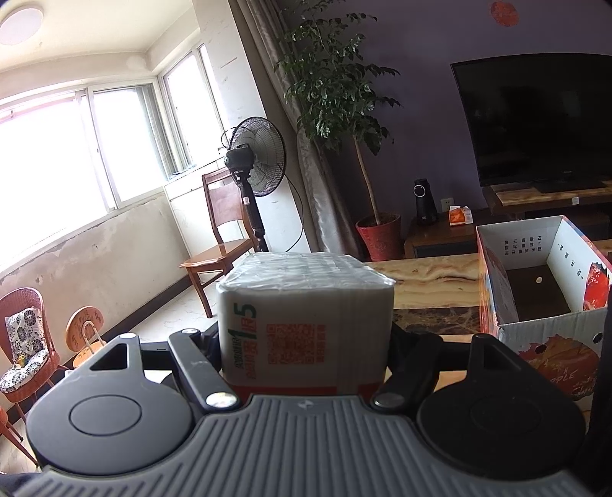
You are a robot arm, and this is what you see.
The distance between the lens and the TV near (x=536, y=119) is 95.0 cm.
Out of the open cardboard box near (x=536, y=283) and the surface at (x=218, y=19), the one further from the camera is the surface at (x=218, y=19).
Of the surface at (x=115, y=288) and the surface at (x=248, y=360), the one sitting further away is the surface at (x=115, y=288).
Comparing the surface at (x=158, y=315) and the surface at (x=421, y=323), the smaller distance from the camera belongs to the surface at (x=421, y=323).
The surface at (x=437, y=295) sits 70.3 cm from the camera.
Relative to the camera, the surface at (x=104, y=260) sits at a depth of 203.2 cm.
